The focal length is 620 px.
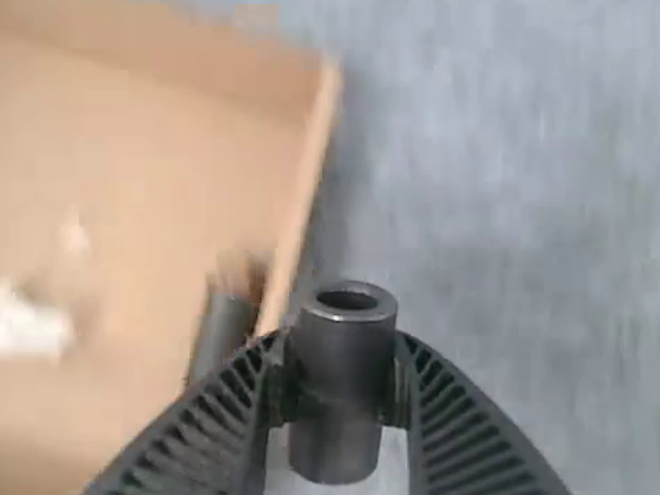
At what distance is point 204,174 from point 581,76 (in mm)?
155

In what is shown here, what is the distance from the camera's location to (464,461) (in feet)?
0.29

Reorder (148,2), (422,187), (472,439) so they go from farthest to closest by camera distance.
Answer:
(422,187) > (148,2) > (472,439)

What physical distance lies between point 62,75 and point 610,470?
237mm

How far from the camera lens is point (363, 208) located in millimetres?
230

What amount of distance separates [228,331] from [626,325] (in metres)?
0.14

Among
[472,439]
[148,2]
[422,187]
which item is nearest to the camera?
[472,439]

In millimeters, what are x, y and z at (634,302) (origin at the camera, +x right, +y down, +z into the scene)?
(113, 20, 224)

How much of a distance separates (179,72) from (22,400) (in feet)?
0.40

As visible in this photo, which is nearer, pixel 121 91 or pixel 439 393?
pixel 439 393

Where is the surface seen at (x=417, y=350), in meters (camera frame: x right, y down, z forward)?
(0.016, 0.019, 0.113)

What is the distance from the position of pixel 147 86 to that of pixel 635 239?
0.627 feet

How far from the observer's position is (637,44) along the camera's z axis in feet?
0.83

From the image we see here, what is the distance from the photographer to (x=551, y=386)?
214 millimetres

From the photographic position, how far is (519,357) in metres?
0.22

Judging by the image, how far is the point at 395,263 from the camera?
224 millimetres

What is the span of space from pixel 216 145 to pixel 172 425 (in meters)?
0.15

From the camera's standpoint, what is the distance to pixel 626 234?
0.23 metres

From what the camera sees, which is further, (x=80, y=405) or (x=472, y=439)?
(x=80, y=405)

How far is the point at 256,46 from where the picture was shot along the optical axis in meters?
0.20

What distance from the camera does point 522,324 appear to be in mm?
220

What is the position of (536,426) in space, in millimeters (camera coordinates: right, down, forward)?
(71, 62, 210)

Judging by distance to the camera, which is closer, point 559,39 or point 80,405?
point 80,405
